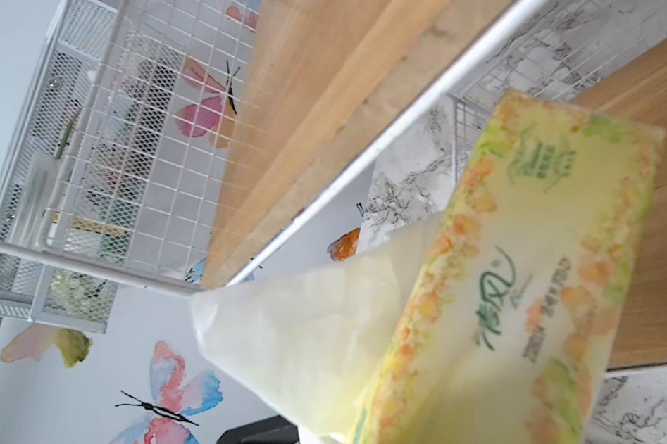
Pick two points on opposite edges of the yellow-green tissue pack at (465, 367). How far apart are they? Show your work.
Real size ≈ 4.0 cm
Opposite edges: (389, 346), (592, 402)
Size in pixels = √((592 − 389)² + (402 − 346)²) = 211 px
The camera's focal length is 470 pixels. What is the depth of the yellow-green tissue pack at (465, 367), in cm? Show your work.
Depth = focal length × real size / size in pixels = 470 × 4.0 / 211 = 8.9 cm
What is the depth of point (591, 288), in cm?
9.7
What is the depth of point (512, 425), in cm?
9.1
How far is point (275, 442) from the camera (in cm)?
20.7
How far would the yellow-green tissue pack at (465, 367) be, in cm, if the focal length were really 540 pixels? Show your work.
Depth = focal length × real size / size in pixels = 540 × 4.0 / 211 = 10.2 cm
